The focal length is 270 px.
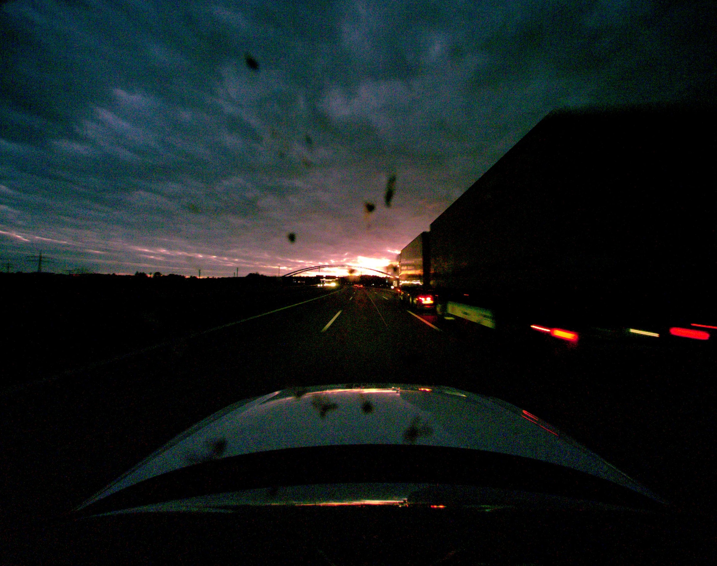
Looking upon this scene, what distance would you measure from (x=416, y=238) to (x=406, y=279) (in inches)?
163

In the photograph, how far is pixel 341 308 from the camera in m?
16.6

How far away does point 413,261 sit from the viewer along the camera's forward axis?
593 inches

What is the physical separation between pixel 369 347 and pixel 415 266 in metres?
8.74

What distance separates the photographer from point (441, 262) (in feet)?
31.4

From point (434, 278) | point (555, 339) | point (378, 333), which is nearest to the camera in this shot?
point (555, 339)

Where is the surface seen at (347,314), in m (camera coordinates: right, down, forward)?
(-0.79, 1.64, 13.28)

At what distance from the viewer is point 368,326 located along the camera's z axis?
379 inches

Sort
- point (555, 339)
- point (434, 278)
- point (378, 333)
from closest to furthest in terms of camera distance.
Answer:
point (555, 339) → point (378, 333) → point (434, 278)

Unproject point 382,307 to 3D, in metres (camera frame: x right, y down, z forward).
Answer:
(1.18, 1.64, 17.08)

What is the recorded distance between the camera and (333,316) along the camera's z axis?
12734 mm

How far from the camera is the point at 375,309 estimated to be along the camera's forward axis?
1586 cm

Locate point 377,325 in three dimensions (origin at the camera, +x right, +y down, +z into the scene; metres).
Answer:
(0.50, 1.58, 9.73)

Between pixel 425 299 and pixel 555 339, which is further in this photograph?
pixel 425 299

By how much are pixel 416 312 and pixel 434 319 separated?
281 cm

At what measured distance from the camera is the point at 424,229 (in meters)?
12.2

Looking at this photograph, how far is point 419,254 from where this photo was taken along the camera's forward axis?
44.1 feet

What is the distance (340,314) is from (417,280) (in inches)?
175

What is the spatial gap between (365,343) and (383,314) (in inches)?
248

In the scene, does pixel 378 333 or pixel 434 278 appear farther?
pixel 434 278

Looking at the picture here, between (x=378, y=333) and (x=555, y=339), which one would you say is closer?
(x=555, y=339)

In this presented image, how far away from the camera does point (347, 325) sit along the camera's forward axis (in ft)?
32.0

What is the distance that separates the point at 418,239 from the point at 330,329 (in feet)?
23.1
